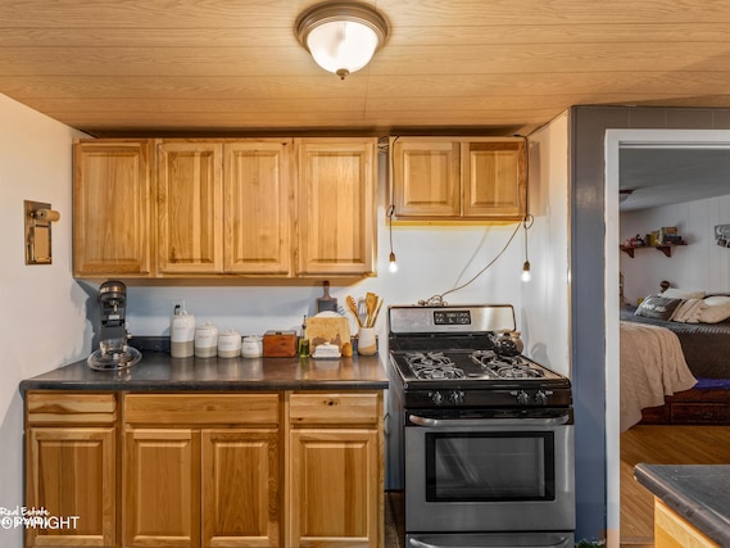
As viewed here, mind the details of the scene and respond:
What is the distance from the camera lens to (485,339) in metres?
2.69

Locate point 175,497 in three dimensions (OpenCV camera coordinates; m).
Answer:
(-0.85, 1.00, 2.02)

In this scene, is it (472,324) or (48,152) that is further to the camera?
(472,324)

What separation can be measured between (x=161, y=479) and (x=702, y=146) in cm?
294

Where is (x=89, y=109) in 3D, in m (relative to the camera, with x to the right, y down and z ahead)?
(-1.31, -0.78, 2.12)

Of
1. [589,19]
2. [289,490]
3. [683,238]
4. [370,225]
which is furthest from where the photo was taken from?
[683,238]

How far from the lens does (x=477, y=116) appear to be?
229 centimetres

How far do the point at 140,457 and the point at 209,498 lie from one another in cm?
36

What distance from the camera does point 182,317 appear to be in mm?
2504

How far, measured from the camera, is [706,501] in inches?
36.6

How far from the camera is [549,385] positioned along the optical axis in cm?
204

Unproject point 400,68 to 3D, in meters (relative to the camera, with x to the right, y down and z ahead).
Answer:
(0.13, -0.77, 1.72)

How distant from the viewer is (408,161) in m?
2.42

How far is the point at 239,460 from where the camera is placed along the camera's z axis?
204cm

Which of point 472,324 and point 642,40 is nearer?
point 642,40

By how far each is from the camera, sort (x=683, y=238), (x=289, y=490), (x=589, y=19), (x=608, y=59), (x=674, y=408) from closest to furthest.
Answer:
(x=589, y=19)
(x=608, y=59)
(x=289, y=490)
(x=674, y=408)
(x=683, y=238)

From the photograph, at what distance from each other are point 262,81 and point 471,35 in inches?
32.6

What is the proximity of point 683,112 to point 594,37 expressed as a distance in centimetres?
100

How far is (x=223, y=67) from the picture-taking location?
1.68m

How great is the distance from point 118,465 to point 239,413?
1.94ft

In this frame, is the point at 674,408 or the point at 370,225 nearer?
the point at 370,225

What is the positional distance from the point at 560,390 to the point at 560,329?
37 cm

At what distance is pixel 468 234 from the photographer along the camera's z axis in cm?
276
